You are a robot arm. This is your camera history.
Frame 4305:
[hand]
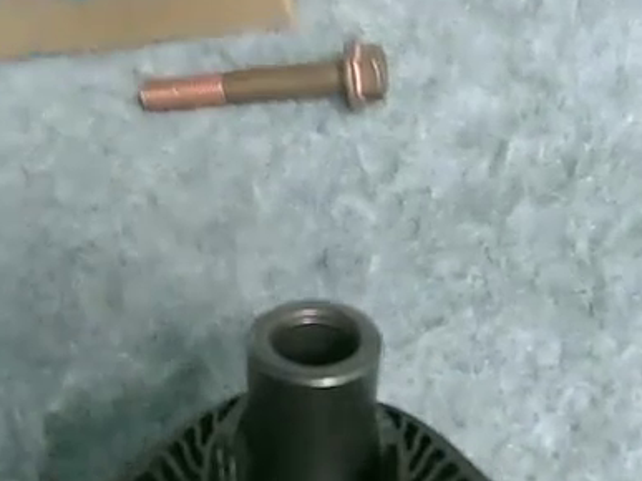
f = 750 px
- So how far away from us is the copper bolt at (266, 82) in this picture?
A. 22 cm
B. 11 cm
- A
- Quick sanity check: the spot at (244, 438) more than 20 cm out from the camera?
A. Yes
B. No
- B
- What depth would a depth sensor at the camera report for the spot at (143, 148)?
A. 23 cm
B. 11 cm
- A
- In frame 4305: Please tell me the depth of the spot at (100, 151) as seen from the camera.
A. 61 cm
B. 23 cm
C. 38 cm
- B
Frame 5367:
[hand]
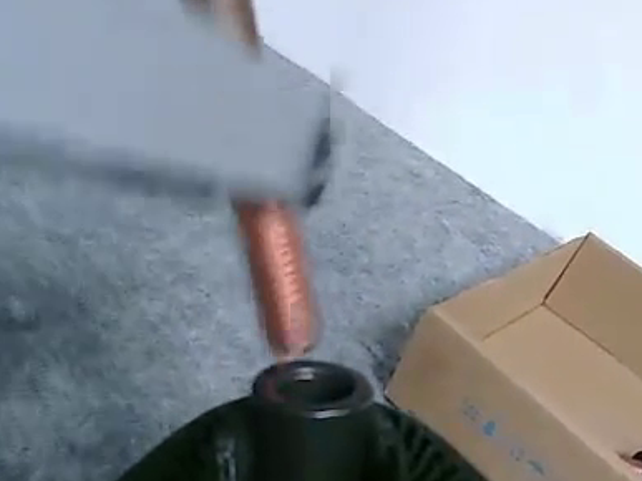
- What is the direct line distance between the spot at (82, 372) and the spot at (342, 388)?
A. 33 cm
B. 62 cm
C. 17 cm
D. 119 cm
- C
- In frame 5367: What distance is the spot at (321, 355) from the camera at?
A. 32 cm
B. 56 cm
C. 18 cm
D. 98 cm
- A
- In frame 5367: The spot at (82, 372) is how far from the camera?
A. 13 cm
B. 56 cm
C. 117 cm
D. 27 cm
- D
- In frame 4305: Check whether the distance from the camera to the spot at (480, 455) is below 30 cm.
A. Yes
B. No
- A
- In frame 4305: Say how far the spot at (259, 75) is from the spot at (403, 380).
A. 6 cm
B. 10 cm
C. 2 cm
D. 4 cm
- B
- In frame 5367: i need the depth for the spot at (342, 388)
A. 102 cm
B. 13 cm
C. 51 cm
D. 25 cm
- B
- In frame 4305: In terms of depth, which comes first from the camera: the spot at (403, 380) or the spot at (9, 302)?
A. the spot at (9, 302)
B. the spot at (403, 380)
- B
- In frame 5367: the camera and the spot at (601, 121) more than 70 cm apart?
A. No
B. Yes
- A
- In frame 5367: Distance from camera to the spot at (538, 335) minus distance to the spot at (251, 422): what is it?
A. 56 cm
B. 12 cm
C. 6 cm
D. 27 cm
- D
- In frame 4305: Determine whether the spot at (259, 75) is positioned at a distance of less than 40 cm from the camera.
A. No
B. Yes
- B
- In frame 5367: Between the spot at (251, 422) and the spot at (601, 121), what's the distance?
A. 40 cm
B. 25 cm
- A
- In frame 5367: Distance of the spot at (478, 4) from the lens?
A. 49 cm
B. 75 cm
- A
